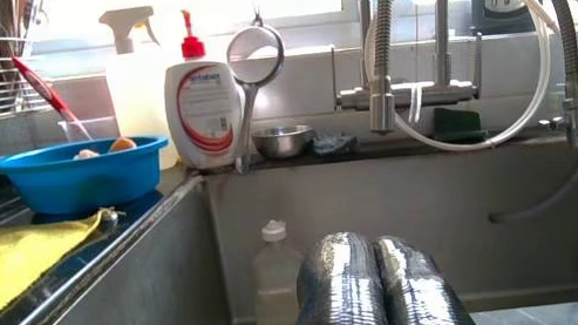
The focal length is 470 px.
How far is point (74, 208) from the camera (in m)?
0.446
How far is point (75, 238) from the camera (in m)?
0.368
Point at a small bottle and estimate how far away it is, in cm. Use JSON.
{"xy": [278, 261], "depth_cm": 58.5}
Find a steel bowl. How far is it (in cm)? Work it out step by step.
Location: (286, 142)
Endpoints: (256, 146), (311, 138)
Size in the image = sqrt((311 - 256)**2 + (146 - 138)**2) = 56 px
Real size ~ 7.4 cm
Depth = focal length * real size / size in the image = 470 * 7.4 / 56 = 62.1 cm
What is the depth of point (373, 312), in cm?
6.8
